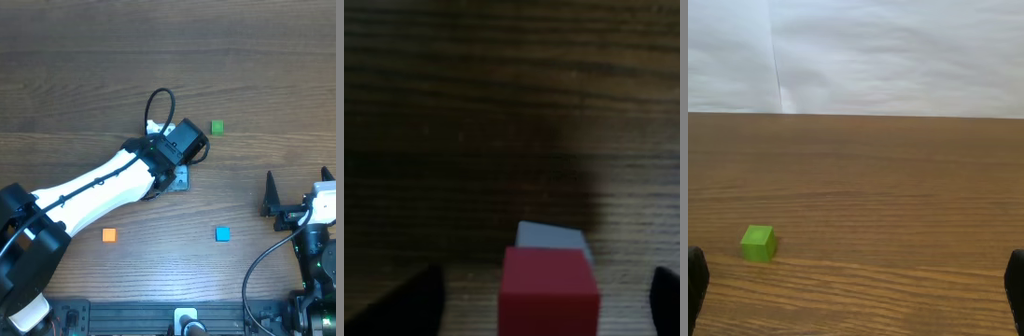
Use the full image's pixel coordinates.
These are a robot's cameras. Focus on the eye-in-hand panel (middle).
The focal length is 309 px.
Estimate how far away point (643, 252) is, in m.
0.131
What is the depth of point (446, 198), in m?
0.121
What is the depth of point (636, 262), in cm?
13.2
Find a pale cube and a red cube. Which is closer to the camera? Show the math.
Pale cube: pixel (550, 236), depth ≈ 11.8 cm
Red cube: pixel (549, 294), depth ≈ 7.1 cm
Compare the depths: 7.1 < 11.8
Answer: red cube
